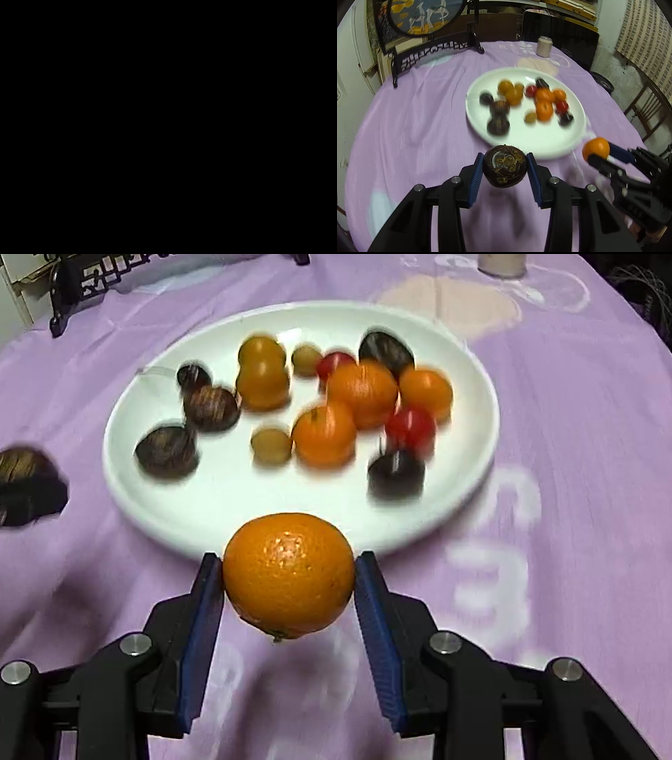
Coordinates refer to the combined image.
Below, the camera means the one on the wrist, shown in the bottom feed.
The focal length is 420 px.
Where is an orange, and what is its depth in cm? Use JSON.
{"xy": [289, 575], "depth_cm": 10.7}
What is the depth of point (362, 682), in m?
0.163
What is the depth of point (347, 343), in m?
0.336
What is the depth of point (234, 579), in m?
0.111
